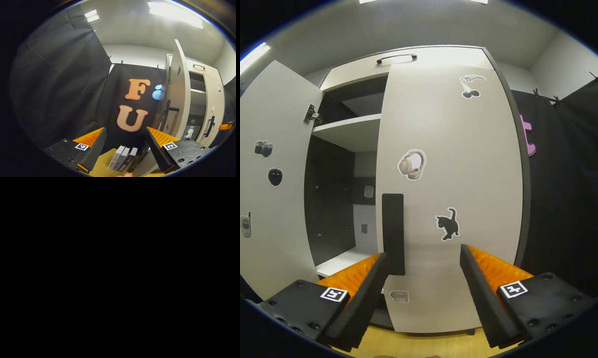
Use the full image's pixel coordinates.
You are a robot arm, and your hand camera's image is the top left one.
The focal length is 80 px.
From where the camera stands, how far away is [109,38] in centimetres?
183.9

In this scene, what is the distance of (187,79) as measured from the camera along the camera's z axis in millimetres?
133

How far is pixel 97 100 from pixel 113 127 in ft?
1.265

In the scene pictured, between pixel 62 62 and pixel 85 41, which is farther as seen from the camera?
pixel 85 41

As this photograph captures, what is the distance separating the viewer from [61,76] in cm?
41.0

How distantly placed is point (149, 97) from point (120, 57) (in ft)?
4.463

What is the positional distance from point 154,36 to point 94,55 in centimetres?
157.4

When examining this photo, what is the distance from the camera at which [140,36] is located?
4.819ft

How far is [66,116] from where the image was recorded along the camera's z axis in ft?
1.557

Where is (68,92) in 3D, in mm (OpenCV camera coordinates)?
(-360, 27, 495)

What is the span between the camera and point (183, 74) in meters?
0.146

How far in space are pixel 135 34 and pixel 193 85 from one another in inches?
71.73

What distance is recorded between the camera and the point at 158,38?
4.239 feet

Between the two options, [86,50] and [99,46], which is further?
[99,46]

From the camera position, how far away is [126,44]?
1.932 metres

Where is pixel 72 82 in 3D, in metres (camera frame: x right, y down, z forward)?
(-0.340, -0.052, 0.520)

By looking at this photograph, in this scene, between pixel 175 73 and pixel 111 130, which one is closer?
pixel 175 73
